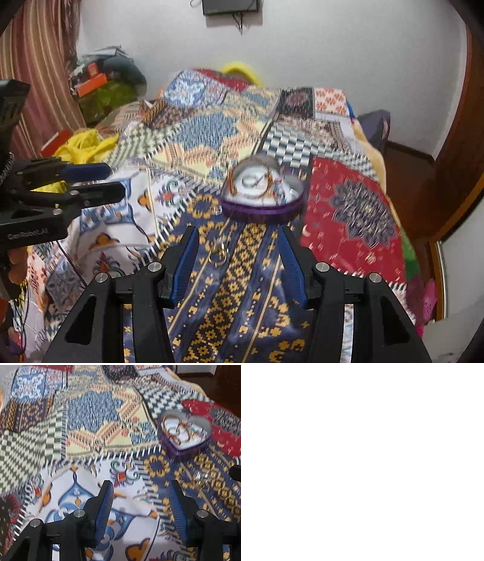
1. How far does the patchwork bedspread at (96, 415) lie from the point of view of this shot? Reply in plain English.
In camera coordinates, the patchwork bedspread at (96, 415) has a depth of 0.291 meters.
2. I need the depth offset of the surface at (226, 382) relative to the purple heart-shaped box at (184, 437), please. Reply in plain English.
Measured from the camera, the surface at (226, 382) sits behind the purple heart-shaped box at (184, 437) by 1.208 meters.
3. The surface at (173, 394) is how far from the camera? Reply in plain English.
Looking through the camera, the surface at (173, 394) is about 0.356 meters away.
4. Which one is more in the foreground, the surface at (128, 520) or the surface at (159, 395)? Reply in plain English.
Between the surface at (159, 395) and the surface at (128, 520), the nearer to the camera turns out to be the surface at (128, 520).
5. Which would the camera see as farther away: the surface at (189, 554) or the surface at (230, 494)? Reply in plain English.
Of the surface at (189, 554) and the surface at (230, 494), the camera is farther from the surface at (230, 494).
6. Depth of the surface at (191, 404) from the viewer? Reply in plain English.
Looking through the camera, the surface at (191, 404) is about 0.318 meters away.
